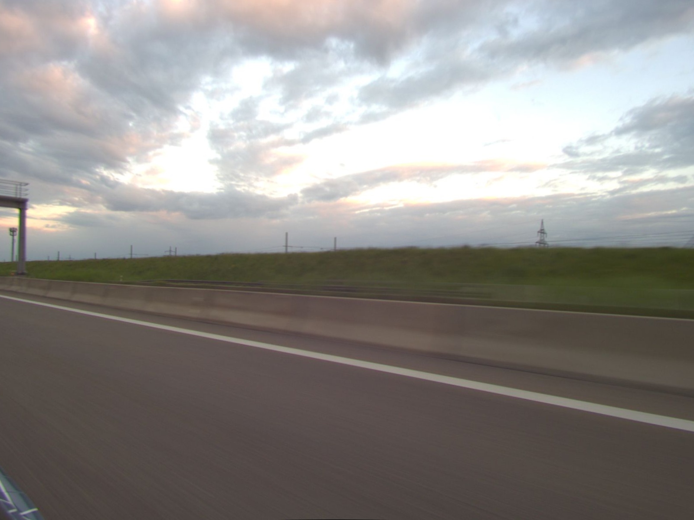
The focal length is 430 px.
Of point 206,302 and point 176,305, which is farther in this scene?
point 176,305

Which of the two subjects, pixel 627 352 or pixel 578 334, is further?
pixel 578 334

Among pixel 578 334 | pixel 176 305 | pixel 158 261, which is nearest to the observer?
pixel 578 334

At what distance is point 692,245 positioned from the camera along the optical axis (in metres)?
24.9

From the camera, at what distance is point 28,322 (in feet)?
38.9

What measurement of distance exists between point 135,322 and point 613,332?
11001 mm

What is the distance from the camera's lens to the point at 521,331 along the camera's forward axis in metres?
6.22

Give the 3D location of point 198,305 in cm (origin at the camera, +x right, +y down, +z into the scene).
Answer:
(-402, 121, 1166)

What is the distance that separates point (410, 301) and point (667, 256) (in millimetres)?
23966

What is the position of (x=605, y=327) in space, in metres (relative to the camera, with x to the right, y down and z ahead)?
(3.28, 0.84, 5.58)

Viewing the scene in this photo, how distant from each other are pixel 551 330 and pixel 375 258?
3315 centimetres

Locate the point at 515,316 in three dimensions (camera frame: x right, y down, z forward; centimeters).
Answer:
(244, 79, 631)

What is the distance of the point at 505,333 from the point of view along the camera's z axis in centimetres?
637

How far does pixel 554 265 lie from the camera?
2792cm

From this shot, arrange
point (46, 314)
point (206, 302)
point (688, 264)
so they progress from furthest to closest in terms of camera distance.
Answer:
point (688, 264), point (46, 314), point (206, 302)

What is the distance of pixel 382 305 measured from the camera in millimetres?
7827

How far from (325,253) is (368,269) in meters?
8.53

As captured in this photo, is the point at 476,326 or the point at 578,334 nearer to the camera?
the point at 578,334

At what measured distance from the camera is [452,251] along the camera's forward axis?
114 ft

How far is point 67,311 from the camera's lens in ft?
47.7

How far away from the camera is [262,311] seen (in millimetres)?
9930

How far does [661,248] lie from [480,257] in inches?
421

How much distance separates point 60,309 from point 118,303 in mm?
2417
